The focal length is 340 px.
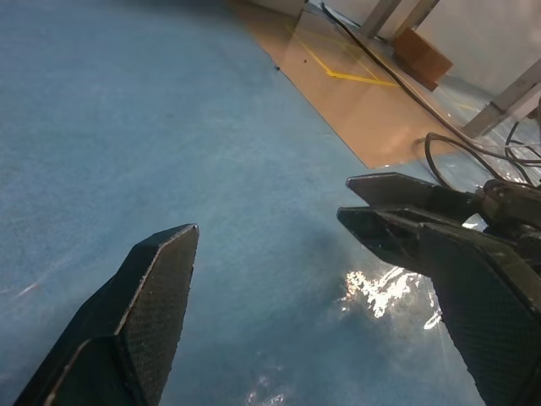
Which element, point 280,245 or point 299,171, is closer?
point 280,245

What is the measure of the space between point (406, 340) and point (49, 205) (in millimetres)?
202

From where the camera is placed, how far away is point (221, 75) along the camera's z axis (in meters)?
0.30

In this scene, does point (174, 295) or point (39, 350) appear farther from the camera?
point (39, 350)

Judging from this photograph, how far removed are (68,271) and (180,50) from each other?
234 mm

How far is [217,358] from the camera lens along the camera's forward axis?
0.13 meters

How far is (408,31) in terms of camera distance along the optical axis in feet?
2.43

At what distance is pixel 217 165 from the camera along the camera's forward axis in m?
0.22

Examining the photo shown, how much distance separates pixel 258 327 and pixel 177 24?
307 mm

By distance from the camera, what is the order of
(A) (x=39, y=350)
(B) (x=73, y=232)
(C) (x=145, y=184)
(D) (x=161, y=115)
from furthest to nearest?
(D) (x=161, y=115) → (C) (x=145, y=184) → (B) (x=73, y=232) → (A) (x=39, y=350)

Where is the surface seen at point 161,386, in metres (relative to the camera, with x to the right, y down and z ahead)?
(-0.025, 0.041, 0.075)

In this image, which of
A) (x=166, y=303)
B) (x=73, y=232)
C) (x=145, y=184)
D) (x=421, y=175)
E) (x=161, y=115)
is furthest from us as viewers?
(x=421, y=175)

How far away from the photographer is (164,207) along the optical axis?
171mm

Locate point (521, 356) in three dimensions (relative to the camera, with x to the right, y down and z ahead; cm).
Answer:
(4.6, 2.8, 6.1)

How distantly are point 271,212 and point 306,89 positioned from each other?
8.54 inches

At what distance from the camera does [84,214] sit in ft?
0.48

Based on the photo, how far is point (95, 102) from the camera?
198mm

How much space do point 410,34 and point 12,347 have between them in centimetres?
85.1

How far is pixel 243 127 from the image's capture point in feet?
0.86

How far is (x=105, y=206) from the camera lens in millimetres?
155

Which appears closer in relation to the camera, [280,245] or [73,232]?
[73,232]

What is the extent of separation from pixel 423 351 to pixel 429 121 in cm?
45.4

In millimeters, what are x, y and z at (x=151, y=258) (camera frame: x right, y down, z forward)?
(-27, 12, 75)
